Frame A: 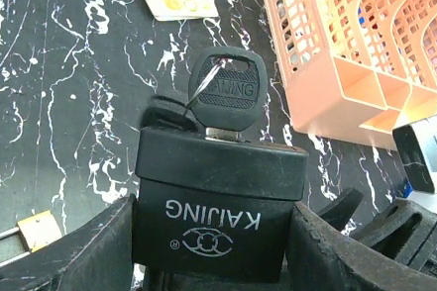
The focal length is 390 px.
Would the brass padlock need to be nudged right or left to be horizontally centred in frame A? right
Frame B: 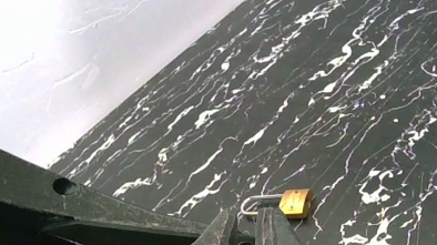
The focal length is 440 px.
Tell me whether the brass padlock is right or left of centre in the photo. right
